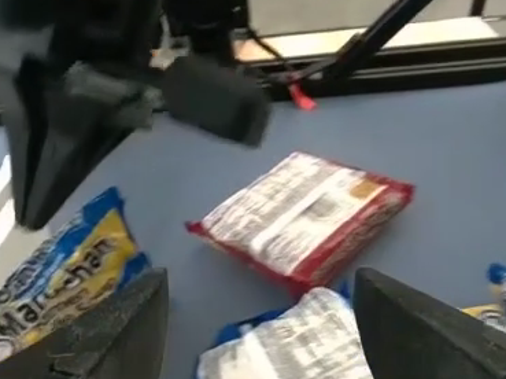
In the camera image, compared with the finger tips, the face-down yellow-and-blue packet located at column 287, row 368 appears lower.
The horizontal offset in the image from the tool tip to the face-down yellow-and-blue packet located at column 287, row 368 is 0.024m to the right.
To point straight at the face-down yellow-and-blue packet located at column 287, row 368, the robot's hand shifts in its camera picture down.
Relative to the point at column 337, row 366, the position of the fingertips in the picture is higher.
